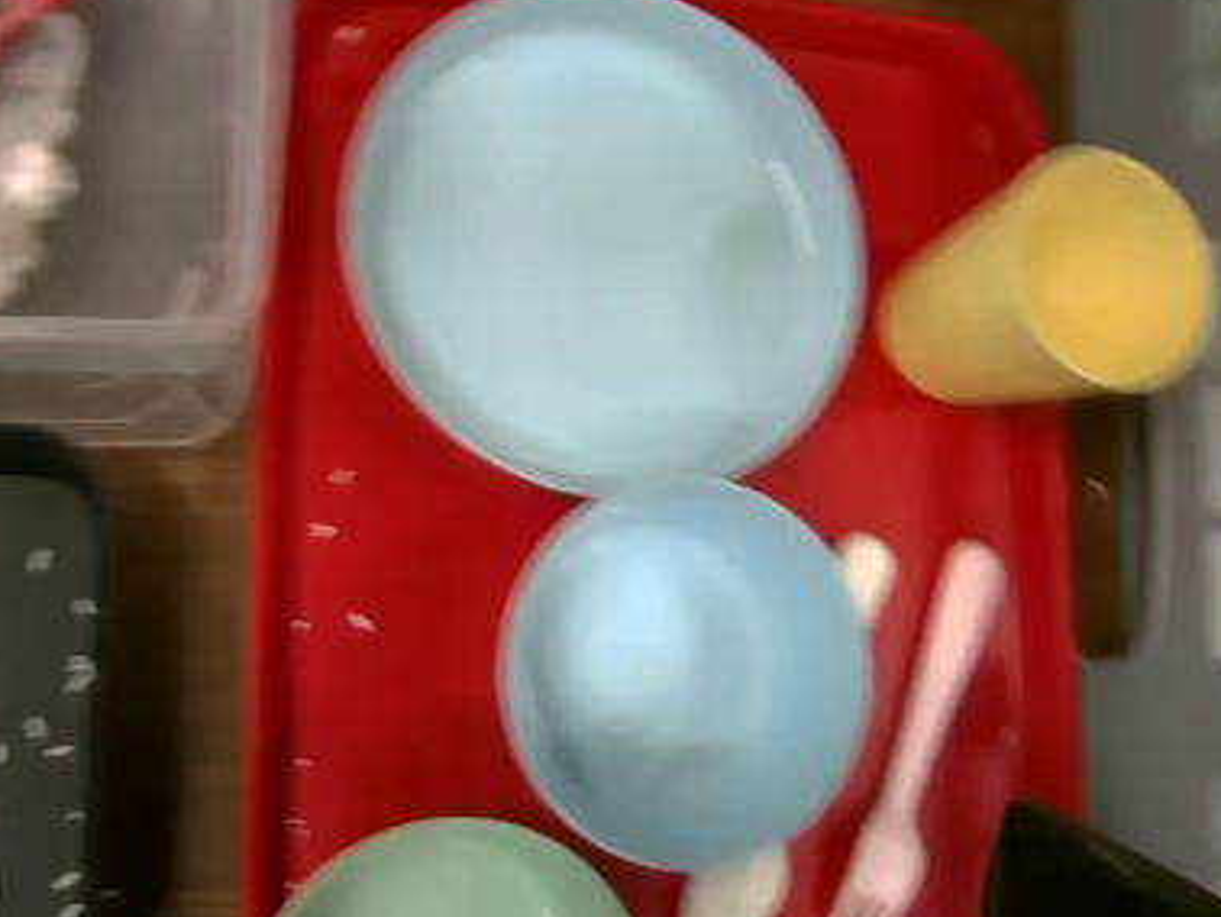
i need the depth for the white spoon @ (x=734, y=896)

0.356 meters

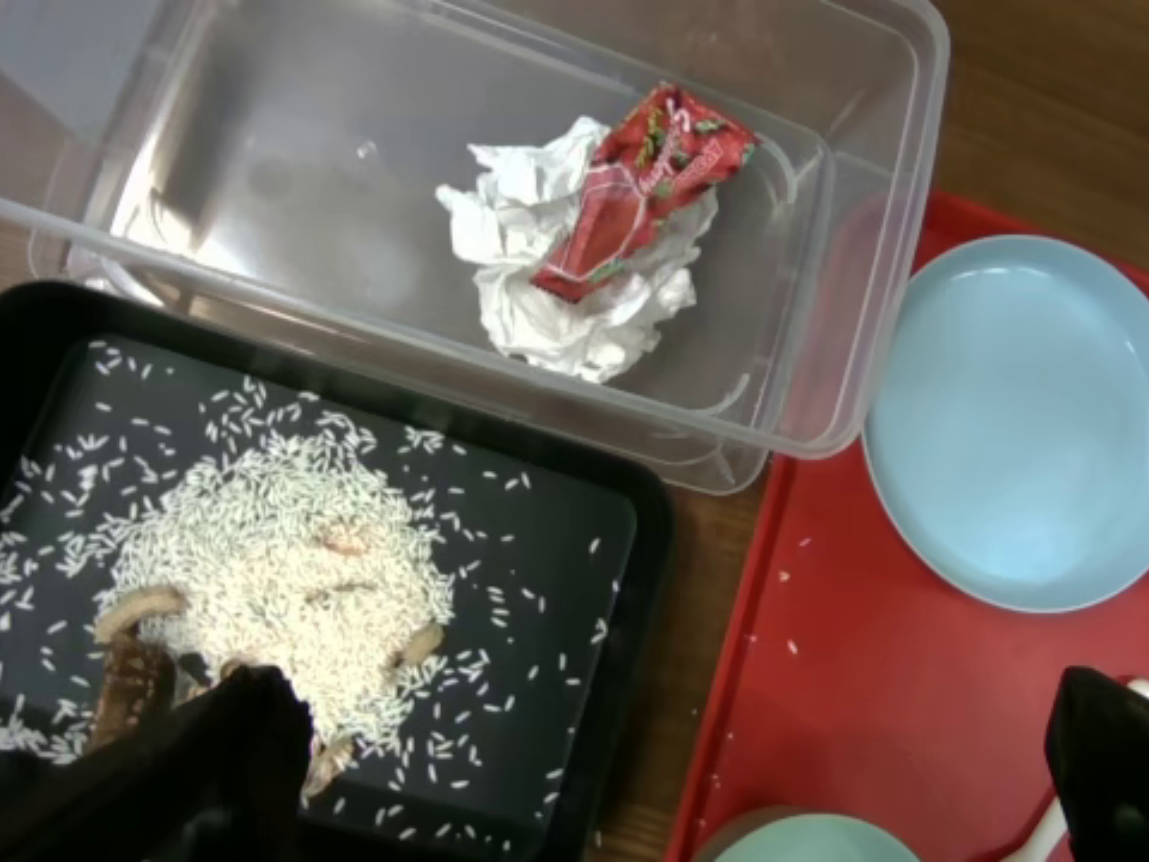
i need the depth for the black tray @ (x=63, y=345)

0.310 meters

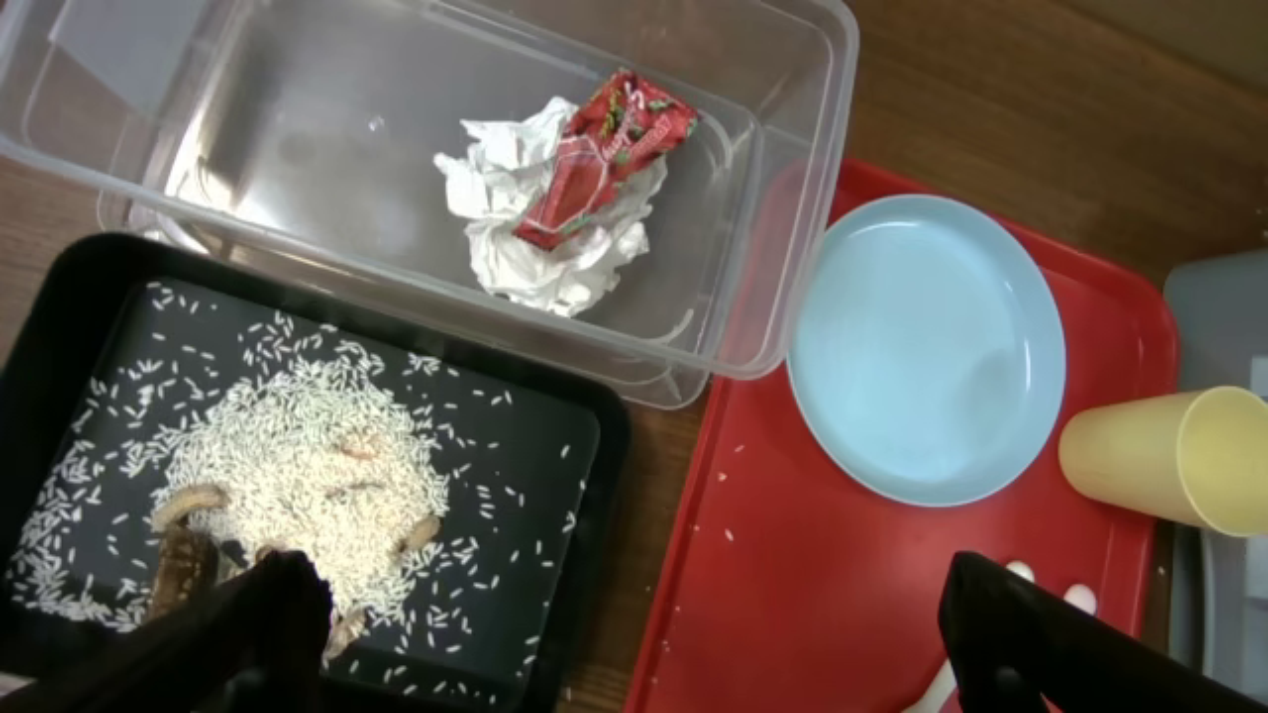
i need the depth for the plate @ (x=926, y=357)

0.394 meters

